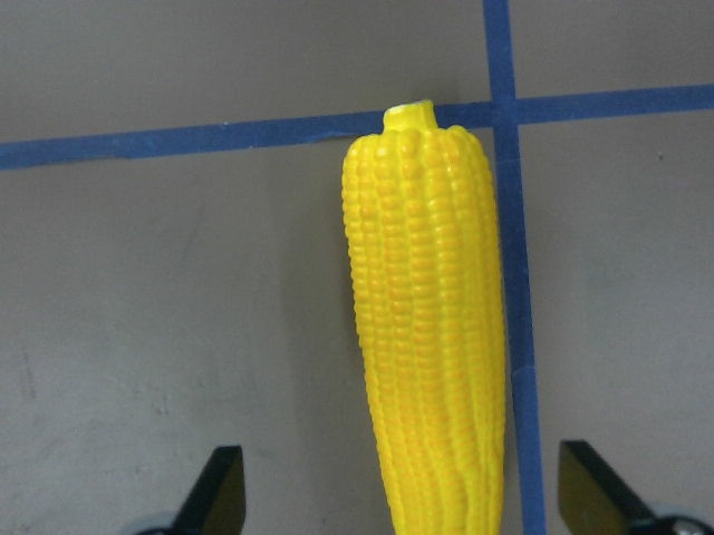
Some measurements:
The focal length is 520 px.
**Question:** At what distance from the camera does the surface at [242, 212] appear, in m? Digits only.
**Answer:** 0.196

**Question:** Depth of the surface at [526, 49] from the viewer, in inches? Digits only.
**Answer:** 7.6

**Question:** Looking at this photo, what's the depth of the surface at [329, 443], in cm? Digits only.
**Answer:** 20.8

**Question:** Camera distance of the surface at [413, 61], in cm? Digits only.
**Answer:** 19.2

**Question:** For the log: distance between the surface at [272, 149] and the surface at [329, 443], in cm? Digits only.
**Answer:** 11.7

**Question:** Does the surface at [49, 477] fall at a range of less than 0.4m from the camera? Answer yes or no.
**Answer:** Yes

